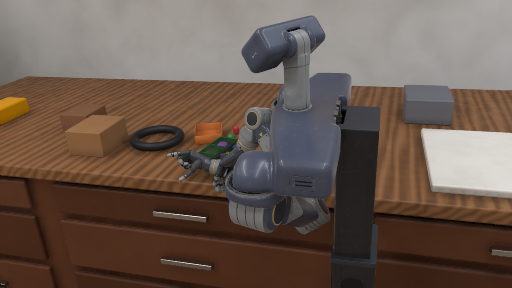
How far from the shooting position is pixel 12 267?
7.489 ft

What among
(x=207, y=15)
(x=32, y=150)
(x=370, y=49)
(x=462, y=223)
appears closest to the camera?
(x=462, y=223)

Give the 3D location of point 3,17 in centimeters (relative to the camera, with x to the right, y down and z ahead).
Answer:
(-215.4, -107.9, 379.2)

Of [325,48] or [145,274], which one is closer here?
[145,274]

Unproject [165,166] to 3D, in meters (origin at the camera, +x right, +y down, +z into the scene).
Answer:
(-0.384, 0.096, 1.887)

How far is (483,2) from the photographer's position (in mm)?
2823

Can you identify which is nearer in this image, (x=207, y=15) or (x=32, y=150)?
(x=32, y=150)

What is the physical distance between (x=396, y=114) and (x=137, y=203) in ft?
4.519

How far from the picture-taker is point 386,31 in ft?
9.981

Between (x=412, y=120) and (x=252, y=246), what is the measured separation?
3.326 feet

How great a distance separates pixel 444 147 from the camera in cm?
185.1

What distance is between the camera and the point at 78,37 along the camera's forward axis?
3682 mm

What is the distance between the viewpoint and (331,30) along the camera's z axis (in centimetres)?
313.4

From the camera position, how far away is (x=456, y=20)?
2.904m

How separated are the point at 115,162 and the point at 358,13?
1.971 meters

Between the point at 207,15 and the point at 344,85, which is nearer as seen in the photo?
the point at 344,85

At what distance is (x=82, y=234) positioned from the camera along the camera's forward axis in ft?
6.737

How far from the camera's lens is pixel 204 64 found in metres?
3.487

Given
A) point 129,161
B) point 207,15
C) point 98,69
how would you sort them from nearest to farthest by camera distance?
1. point 129,161
2. point 207,15
3. point 98,69

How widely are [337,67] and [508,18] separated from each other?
111.6cm

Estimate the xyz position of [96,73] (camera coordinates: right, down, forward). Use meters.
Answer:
(-1.355, -0.599, 3.776)

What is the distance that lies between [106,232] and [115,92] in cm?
122.1

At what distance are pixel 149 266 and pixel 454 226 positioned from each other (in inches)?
51.10
